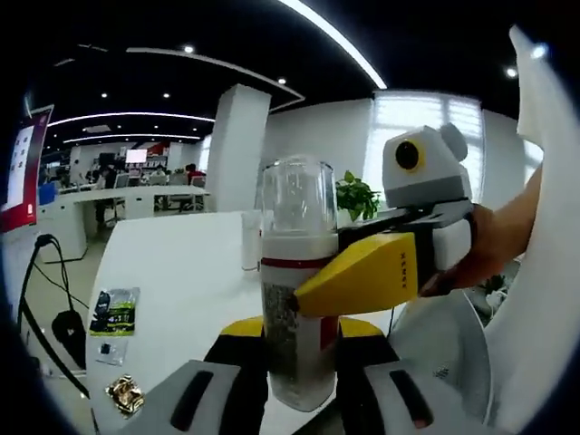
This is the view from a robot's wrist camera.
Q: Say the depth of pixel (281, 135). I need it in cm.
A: 346.8 centimeters.
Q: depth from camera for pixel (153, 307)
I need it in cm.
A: 28.8 centimeters.
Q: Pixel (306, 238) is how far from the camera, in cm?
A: 6.9 centimeters.
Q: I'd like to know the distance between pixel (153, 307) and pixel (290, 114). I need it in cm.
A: 391.3 centimeters.
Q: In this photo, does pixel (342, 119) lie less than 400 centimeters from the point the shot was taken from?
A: Yes.
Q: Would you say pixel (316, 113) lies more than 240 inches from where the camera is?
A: No.
